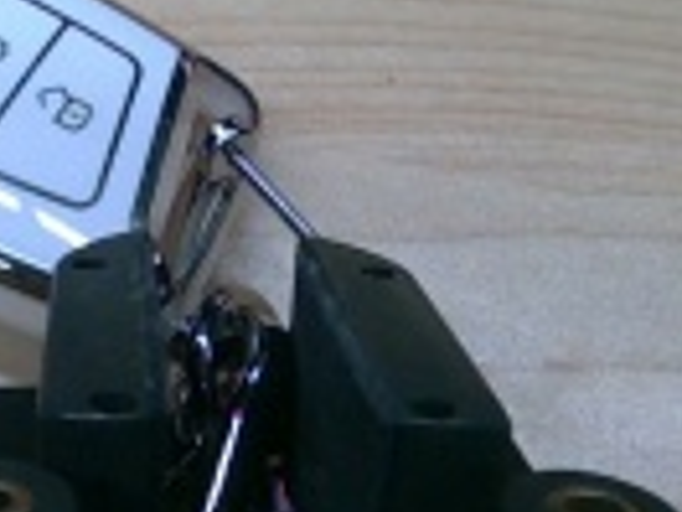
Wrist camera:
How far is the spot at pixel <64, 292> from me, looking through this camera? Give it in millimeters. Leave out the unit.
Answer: 85
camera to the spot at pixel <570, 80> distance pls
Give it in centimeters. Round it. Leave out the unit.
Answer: 14
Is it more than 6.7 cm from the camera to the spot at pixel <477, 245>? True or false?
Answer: True.
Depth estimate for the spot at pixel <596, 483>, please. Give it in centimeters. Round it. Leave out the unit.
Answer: 8
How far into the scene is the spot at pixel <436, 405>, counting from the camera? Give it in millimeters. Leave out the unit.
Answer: 77
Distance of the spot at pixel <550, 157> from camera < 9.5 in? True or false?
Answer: True.
